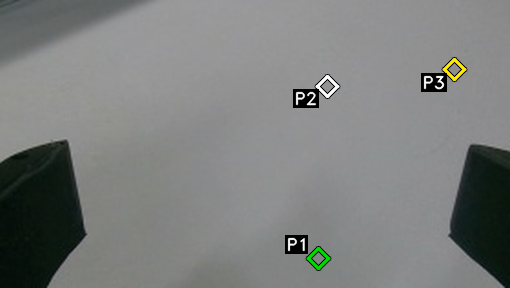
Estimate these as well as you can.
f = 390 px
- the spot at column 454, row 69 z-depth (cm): 22
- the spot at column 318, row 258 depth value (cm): 15
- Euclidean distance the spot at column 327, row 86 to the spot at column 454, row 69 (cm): 8
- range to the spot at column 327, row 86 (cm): 21
